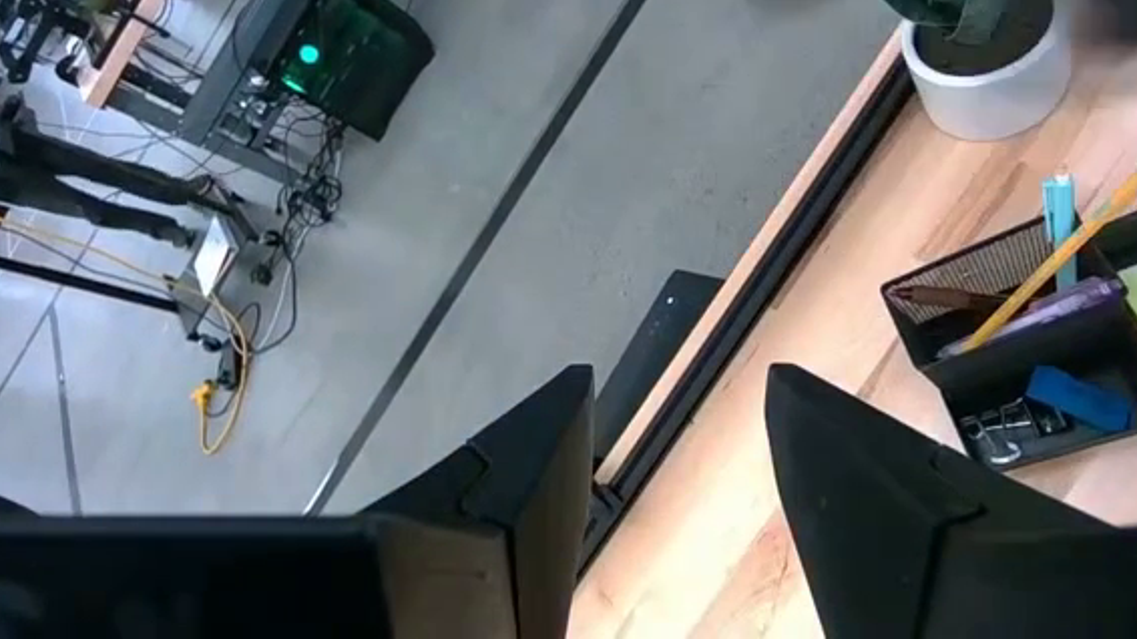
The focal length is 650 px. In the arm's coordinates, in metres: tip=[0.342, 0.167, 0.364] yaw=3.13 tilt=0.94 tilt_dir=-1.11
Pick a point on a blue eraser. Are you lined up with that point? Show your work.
Blue eraser: pixel (1091, 404)
Going straight down, the gripper lands at: (968, 542)
Gap right in the image ≈ 0.081 m
Gap up in the image ≈ 0.068 m
Image right, in the arm's axes = (cos(yaw), sin(yaw)) = (cos(3.13), sin(3.13)) = (-1.000, 0.012)
Image up, in the arm's axes = (-sin(yaw), cos(yaw)) = (-0.012, -1.000)
Move = gap right × image right + gap up × image up = 0.081 × (-1.000, 0.012) + 0.068 × (-0.012, -1.000) = (-0.082, -0.067) m
Target = tip + move = (0.342, 0.167) + (-0.082, -0.067) = (0.260, 0.100) m
Length of the move = √((-0.082)² + (-0.067)²) = 0.106 m
Lined up (within 0.02 m)? 0.106 ≥ 0.02, so no
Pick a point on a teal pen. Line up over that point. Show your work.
Teal pen: pixel (1055, 187)
Going straight down, the gripper lands at: (968, 542)
Gap right in the image ≈ 0.086 m
Gap up in the image ≈ 0.150 m
Image right, in the arm's axes = (cos(yaw), sin(yaw)) = (cos(3.13), sin(3.13)) = (-1.000, 0.012)
Image up, in the arm's axes = (-sin(yaw), cos(yaw)) = (-0.012, -1.000)
Move = gap right × image right + gap up × image up = 0.086 × (-1.000, 0.012) + 0.150 × (-0.012, -1.000) = (-0.088, -0.149) m
Target = tip + move = (0.342, 0.167) + (-0.088, -0.149) = (0.254, 0.018) m
Length of the move = √((-0.088)² + (-0.149)²) = 0.173 m
Lined up already (within 0.02 m)? 0.173 ≥ 0.02, so no
